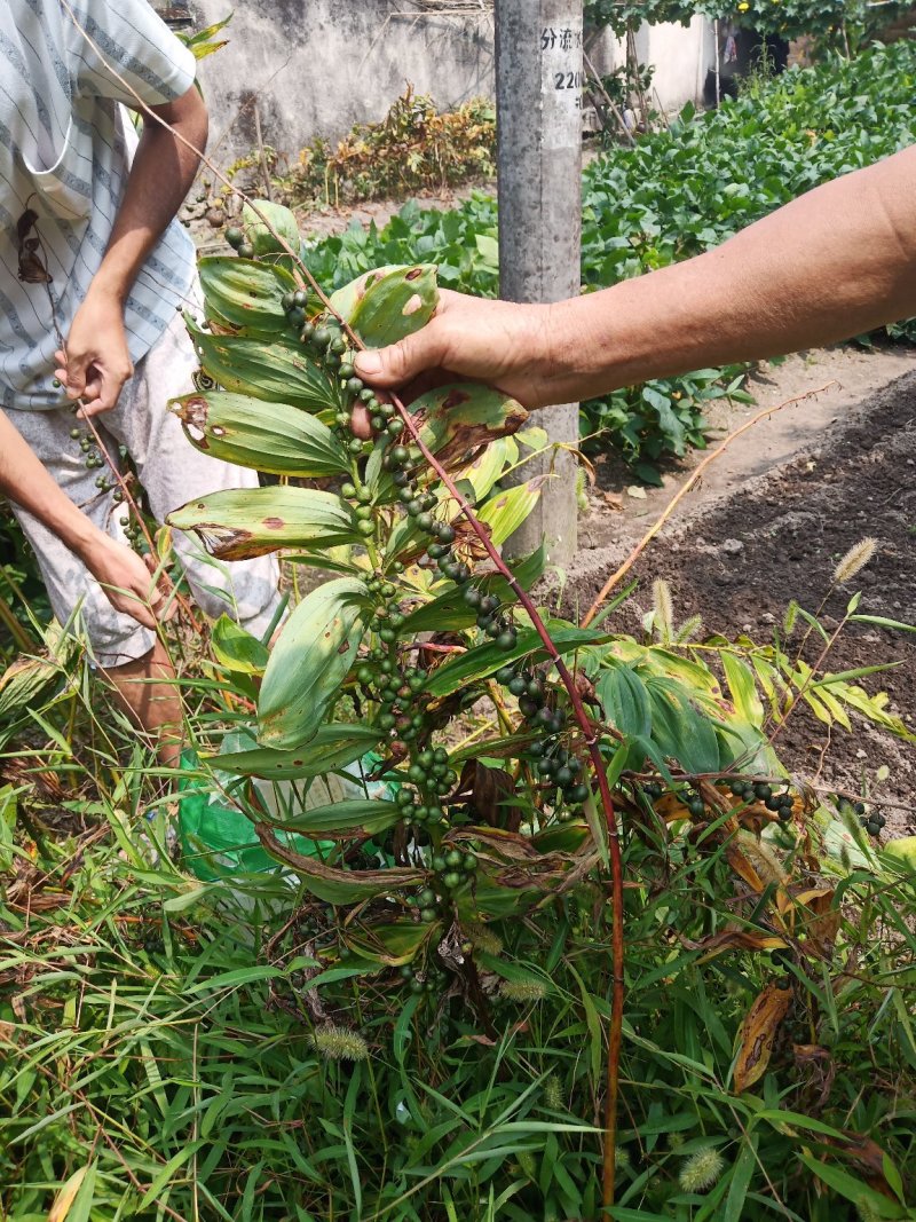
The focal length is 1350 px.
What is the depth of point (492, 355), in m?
1.08
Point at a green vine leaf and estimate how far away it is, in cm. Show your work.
Position in the image: (267, 520)
Edge pixels: (166, 520), (354, 520)
Apparent span = 354 - 166 = 188 px
True span: about 14.0 cm
Distance = focal length * true span / apparent span = 1350 * 14.0 / 188 = 100.5 cm
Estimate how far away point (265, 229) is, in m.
0.97
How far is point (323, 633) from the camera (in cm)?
97.8
